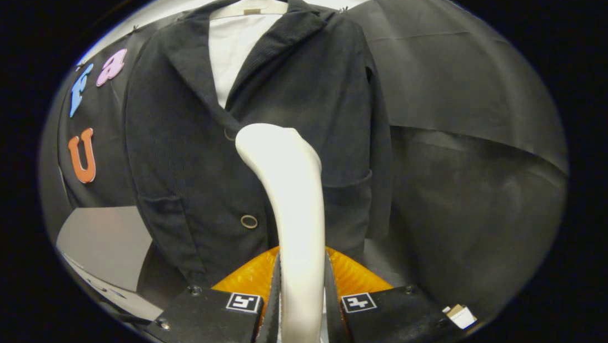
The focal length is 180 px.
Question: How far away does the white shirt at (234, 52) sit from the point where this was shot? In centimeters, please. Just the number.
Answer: 16.4

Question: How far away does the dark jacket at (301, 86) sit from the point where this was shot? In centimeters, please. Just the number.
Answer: 19.4

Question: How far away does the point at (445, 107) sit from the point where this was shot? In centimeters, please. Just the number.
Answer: 32.4

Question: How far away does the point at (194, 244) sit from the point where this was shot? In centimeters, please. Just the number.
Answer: 19.3

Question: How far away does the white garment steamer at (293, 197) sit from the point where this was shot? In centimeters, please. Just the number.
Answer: 12.1

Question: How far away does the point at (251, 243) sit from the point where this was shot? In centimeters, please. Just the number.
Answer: 21.5

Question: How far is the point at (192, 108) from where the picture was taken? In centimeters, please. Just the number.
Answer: 15.8

